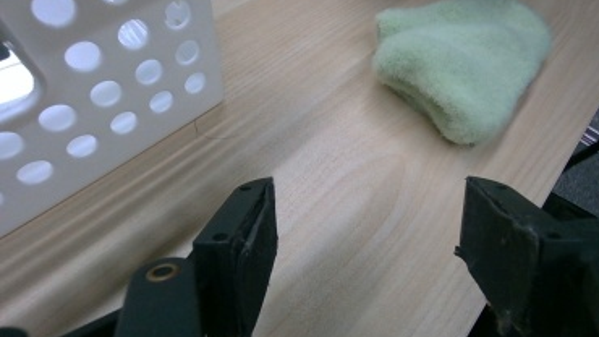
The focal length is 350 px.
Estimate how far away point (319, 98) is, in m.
0.171
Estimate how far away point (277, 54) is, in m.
0.183
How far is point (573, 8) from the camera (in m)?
0.249
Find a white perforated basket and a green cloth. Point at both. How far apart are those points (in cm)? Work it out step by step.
White perforated basket: pixel (112, 42), depth ≈ 10.0 cm
Green cloth: pixel (463, 49), depth ≈ 16.3 cm
Difference in the image plane ≈ 12.5 cm
Depth difference = 16.3 - 10.0 = 6.3 cm
Total distance = sqrt(difference in the image plane^2 + depth difference^2) = sqrt(12.5^2 + 6.3^2) = 14.0 cm
